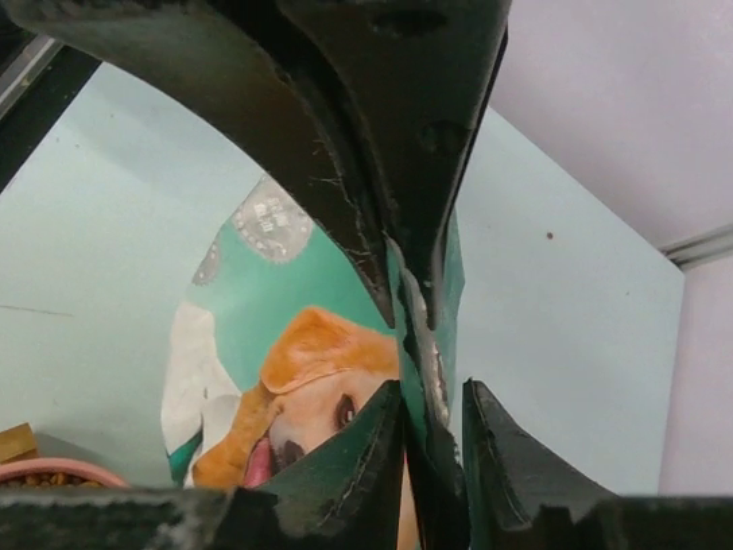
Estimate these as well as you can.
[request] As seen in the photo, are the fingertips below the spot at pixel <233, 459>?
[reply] No.
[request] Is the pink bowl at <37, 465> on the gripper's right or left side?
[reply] The pink bowl at <37, 465>? left.
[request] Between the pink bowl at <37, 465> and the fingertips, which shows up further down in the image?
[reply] In the image, the pink bowl at <37, 465> appears further down.
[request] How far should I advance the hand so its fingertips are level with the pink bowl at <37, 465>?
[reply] Roughly 59 millimeters.
